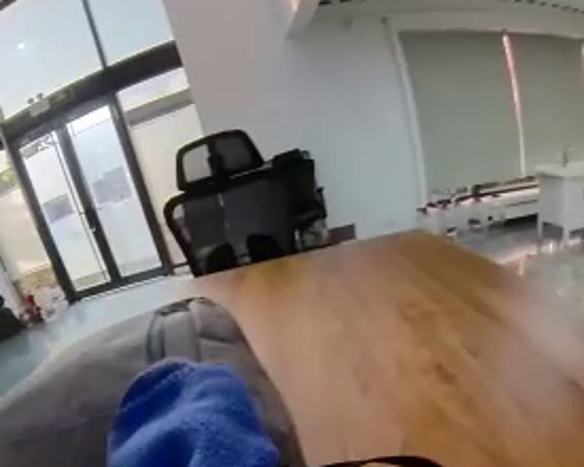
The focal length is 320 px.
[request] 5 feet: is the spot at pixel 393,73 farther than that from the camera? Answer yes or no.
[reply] Yes.
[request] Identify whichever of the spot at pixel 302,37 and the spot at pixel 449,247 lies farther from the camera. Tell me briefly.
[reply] Probably the spot at pixel 302,37.
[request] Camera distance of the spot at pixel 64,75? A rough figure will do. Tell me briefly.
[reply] About 11 feet.
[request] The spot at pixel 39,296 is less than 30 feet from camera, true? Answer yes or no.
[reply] Yes.
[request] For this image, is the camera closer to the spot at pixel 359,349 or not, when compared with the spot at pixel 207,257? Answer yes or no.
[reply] Yes.
